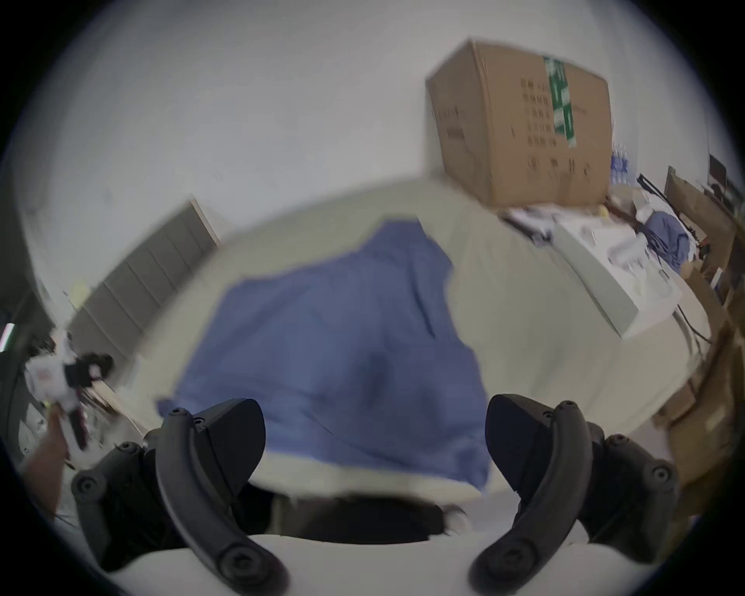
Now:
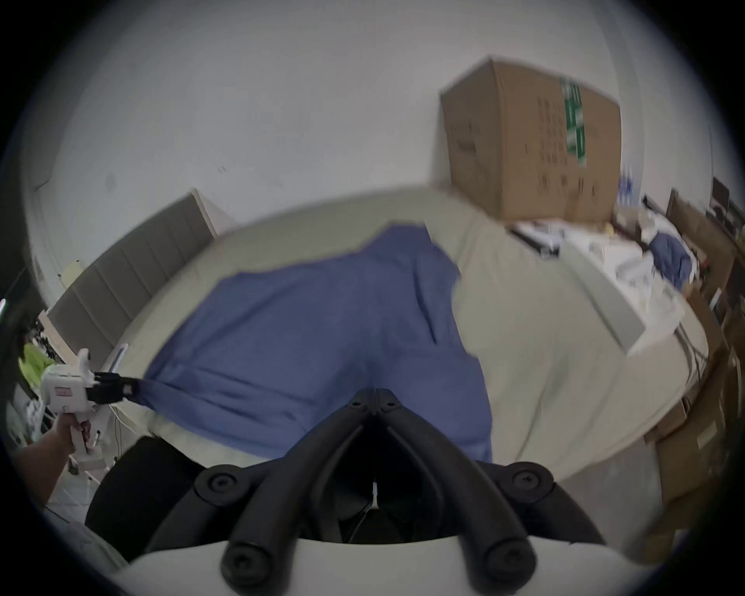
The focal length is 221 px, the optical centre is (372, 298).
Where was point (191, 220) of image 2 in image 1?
[192, 227]
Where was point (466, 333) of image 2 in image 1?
[460, 324]
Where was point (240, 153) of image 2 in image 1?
[233, 160]
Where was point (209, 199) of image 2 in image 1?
[208, 205]
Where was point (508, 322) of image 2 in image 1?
[500, 311]
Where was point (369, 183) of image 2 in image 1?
[363, 178]
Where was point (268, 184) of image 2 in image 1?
[263, 187]
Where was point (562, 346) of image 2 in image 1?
[553, 332]
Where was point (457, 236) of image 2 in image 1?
[451, 228]
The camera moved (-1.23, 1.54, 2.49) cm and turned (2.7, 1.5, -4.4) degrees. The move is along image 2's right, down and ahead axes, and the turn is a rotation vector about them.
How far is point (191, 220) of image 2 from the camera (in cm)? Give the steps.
Same point in image 1: (192, 227)
Lens distortion: too large to triangulate
Depth ≈ 100.8 cm
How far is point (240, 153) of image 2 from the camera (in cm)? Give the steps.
Same point in image 1: (233, 160)
Lens distortion: too large to triangulate
Depth ≈ 92.2 cm
